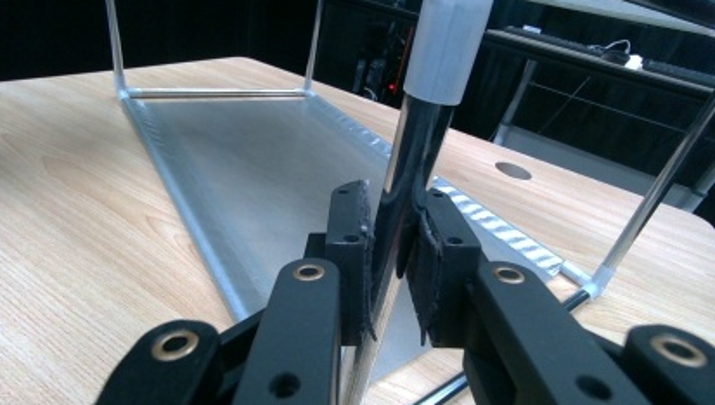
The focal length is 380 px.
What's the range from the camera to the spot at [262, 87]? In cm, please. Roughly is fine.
60
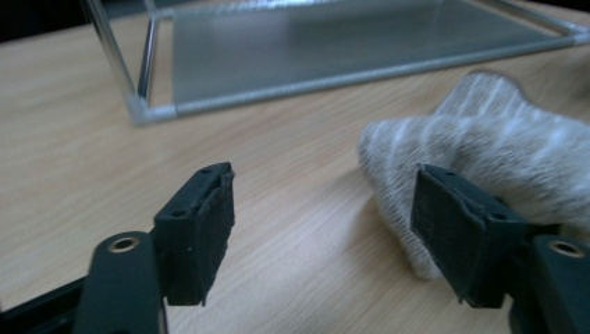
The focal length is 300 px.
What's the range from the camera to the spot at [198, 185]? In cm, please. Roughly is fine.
8
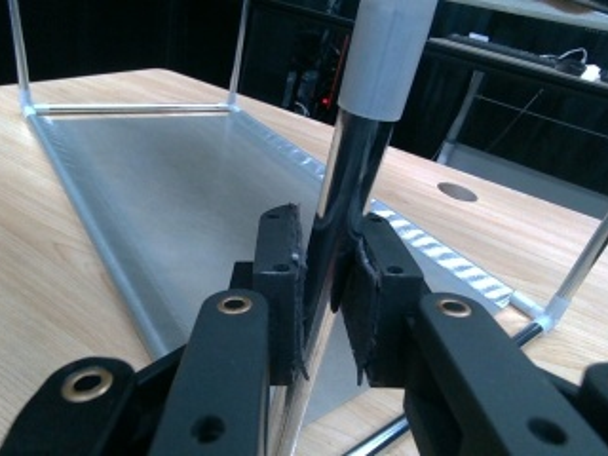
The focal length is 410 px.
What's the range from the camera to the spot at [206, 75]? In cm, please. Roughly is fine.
168
